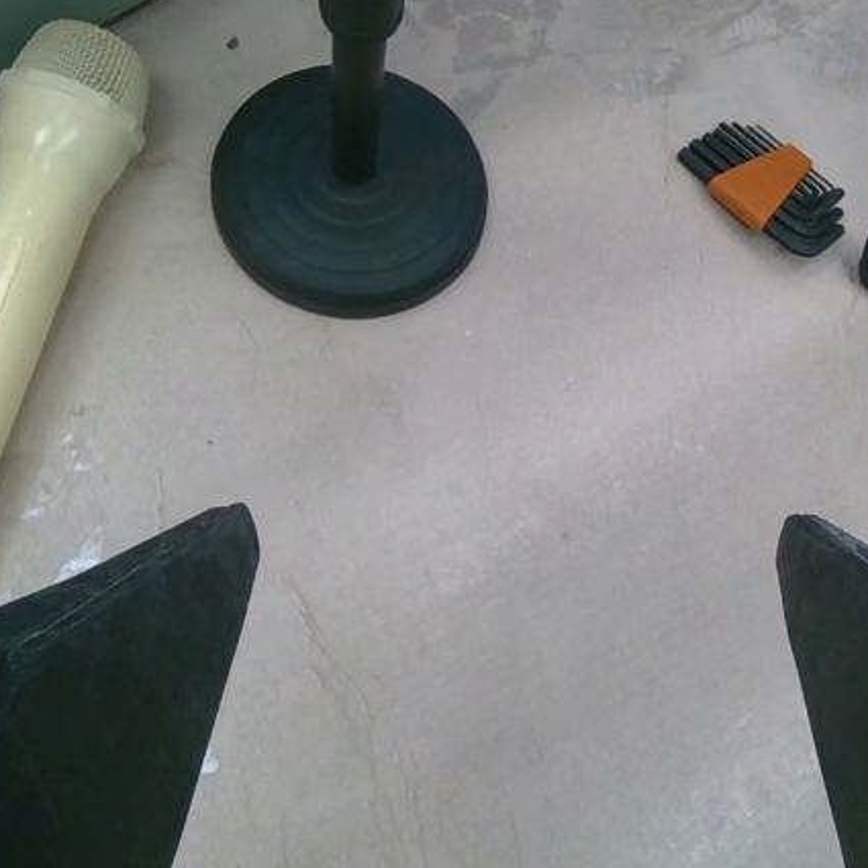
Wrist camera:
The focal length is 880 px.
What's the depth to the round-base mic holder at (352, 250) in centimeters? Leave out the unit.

33.9

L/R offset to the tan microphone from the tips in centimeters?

left: 16.0

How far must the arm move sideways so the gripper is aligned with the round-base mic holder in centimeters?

left: 7.2

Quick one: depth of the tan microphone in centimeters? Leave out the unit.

30.2

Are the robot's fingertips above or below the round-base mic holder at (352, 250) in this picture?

below

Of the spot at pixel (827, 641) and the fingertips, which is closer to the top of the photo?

the fingertips

